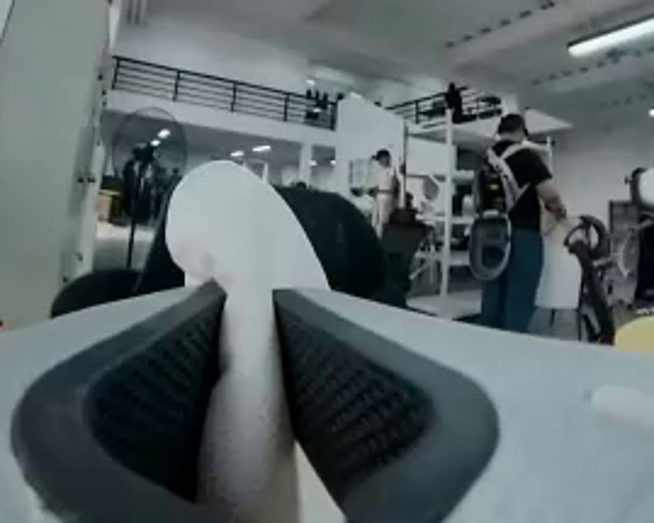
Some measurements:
which one closer to camera, the point at [288, 23] or the point at [450, 49]? Tell me briefly.
The point at [288, 23] is closer.
Which has the larger depth value, the point at [66, 266] or the point at [531, 1]? Tell me briefly.
That's the point at [531, 1].
is the point at [458, 35] further away than 1.3 metres from cam
Yes or no?
yes
Camera-to-point at [61, 229] range? Roughly is fine. Tell me briefly.
Roughly 1.2 metres from the viewpoint.
From the camera, how far is the point at [100, 91]? Roughly is fine. Tell me briefly.
It's roughly 1.4 metres from the lens.
